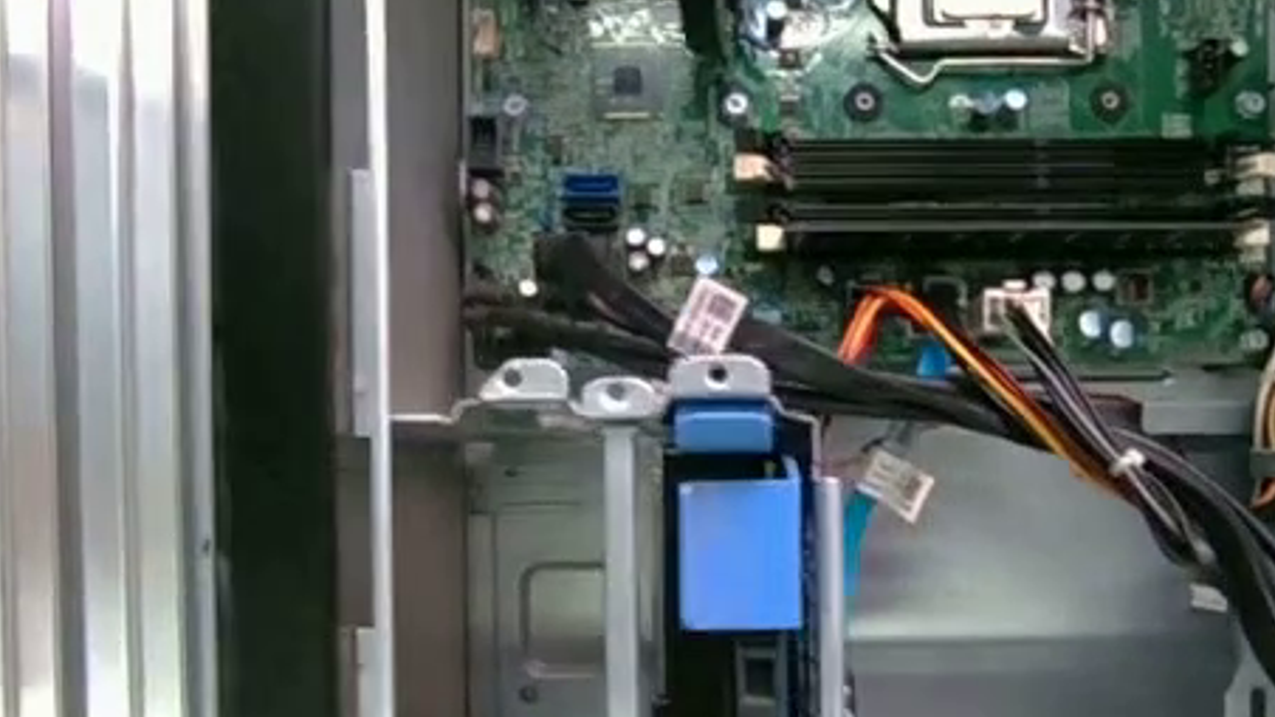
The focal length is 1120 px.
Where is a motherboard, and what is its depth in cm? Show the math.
Position in the image: (819, 43)
Edge pixels: (469, 77), (1270, 77)
Span in the image = 1270 - 469 = 801 px
True span: about 24.5 cm
Depth = focal length * true span / span in the image = 1120 * 24.5 / 801 = 34.3 cm
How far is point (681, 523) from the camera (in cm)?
19.8
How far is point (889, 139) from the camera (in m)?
0.331
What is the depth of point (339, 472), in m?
0.183
